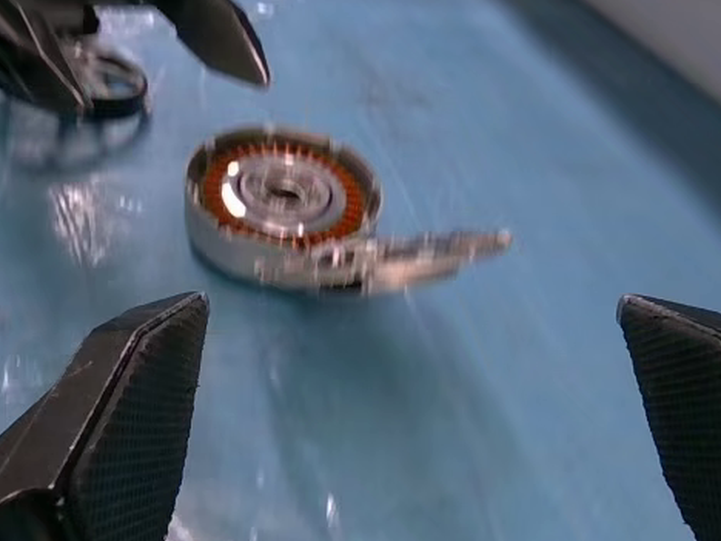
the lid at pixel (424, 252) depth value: 8.6 inches.
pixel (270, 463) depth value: 9.1 inches.
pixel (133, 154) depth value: 13.1 inches.
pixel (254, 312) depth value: 11.0 inches.
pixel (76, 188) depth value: 12.1 inches.
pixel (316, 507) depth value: 8.8 inches.
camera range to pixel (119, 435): 2.7 inches.
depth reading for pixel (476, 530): 9.2 inches.
